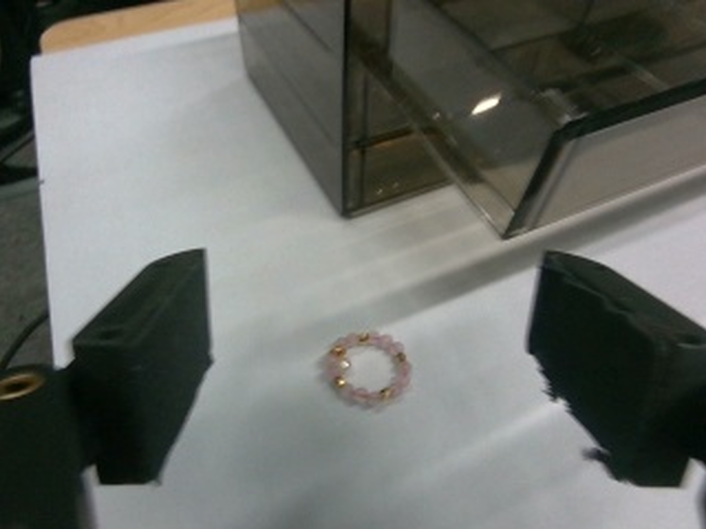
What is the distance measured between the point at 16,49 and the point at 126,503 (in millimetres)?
1479

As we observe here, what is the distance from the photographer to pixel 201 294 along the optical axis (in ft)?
0.299

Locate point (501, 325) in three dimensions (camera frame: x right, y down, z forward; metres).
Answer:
(0.053, 0.022, 0.173)

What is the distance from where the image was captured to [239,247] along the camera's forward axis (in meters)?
0.193

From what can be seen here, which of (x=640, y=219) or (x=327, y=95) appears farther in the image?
(x=640, y=219)

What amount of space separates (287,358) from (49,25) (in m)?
1.945

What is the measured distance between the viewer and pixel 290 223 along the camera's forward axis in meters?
0.201

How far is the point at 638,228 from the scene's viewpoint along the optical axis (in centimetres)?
20.4

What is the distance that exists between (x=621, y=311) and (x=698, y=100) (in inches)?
2.00

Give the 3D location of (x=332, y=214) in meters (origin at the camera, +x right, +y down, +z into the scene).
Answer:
(-0.009, -0.021, 0.204)

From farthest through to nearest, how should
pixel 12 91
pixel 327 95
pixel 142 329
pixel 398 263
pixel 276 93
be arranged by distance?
pixel 12 91 → pixel 276 93 → pixel 398 263 → pixel 327 95 → pixel 142 329

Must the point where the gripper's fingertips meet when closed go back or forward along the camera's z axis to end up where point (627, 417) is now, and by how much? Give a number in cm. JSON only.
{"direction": "back", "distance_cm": 3.9}

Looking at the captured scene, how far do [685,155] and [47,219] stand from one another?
0.229m

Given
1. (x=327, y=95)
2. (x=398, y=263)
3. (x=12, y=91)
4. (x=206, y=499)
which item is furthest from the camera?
(x=12, y=91)

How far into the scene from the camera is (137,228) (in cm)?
19.8

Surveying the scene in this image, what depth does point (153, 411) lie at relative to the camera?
7.0 cm

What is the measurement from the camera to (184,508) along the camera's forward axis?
134mm

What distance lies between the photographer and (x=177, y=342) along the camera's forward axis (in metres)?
0.079

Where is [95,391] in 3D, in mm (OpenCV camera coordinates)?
(-36, 18, 65)

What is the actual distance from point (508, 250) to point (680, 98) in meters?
0.103

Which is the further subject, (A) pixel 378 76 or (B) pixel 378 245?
(B) pixel 378 245

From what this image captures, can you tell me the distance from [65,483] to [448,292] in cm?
14.9

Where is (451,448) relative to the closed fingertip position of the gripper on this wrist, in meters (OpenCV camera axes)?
(0.026, 0.048, 0.033)

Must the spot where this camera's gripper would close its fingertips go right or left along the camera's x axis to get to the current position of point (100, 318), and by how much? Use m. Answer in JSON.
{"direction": "left", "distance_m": 0.041}

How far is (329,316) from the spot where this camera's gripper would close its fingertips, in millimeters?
62

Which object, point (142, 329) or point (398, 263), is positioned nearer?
point (142, 329)

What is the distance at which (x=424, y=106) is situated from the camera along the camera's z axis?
126 millimetres
